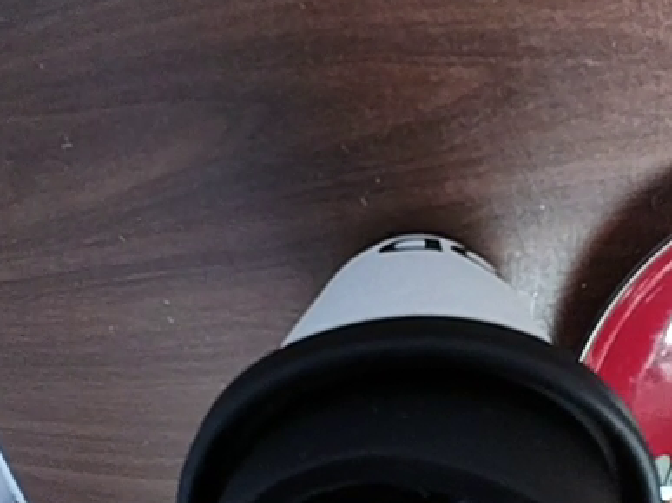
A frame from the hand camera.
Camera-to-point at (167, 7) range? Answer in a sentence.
It's about 18.3cm away.
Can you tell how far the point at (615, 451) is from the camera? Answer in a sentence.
I'd estimate 8.4cm.
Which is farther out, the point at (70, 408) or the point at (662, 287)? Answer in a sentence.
The point at (70, 408), it's more distant.
